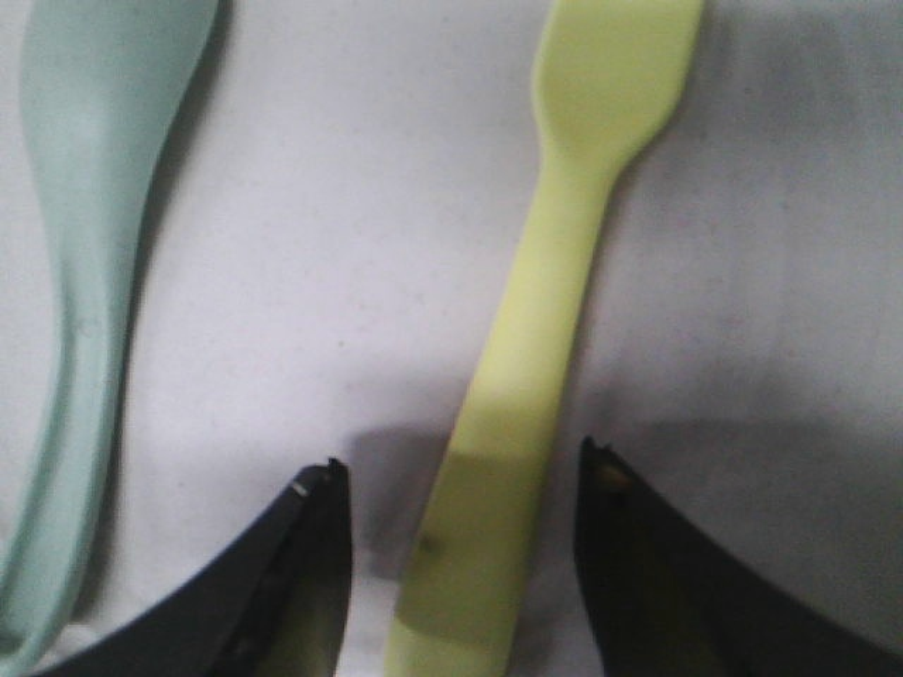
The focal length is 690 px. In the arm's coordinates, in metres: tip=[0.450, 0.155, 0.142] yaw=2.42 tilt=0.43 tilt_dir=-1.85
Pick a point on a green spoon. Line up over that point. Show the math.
Green spoon: pixel (107, 66)
Where the gripper would land: (467, 509)
Offset right in the picture ~ -0.057 m
Offset up in the picture ~ 0.076 m
Picture right, in the arm's axes = (cos(yaw), sin(yaw)) = (cos(2.42), sin(2.42)) = (-0.751, 0.661)
Picture up, in the arm's axes = (-sin(yaw), cos(yaw)) = (-0.661, -0.751)
Move = offset right * picture right + offset up * picture up = -0.057 * (-0.751, 0.661) + 0.076 * (-0.661, -0.751) = (-0.007, -0.095) m
Target = tip + move = (0.450, 0.155) + (-0.007, -0.095) = (0.443, 0.060) m
Distance to move = sqrt((-0.007)**2 + (-0.095)**2) = 0.095 m
Lined up already (within 0.02 m)? 0.095 >= 0.02, so no
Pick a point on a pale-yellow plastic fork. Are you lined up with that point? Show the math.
Pale-yellow plastic fork: pixel (613, 62)
Where the gripper would land: (467, 509)
Offset right in the picture ~ 0.027 m
Offset up in the picture ~ 0.074 m
Picture right, in the arm's axes = (cos(yaw), sin(yaw)) = (cos(2.42), sin(2.42)) = (-0.751, 0.661)
Picture up, in the arm's axes = (-sin(yaw), cos(yaw)) = (-0.661, -0.751)
Move = offset right * picture right + offset up * picture up = 0.027 * (-0.751, 0.661) + 0.074 * (-0.661, -0.751) = (-0.069, -0.038) m
Target = tip + move = (0.450, 0.155) + (-0.069, -0.038) = (0.381, 0.117) m
Distance to move = sqrt((-0.069)**2 + (-0.038)**2) = 0.079 m
Lined up (within 0.02 m)? 0.079 >= 0.02, so no
